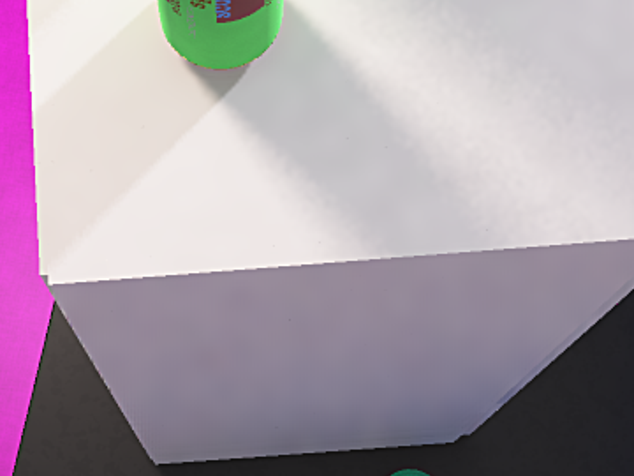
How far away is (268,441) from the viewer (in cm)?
114.1

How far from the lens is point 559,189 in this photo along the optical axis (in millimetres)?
608

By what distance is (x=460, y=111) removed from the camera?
0.615 m

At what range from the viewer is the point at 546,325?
767mm

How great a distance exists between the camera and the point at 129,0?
62.3 cm

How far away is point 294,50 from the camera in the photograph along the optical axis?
2.032 feet
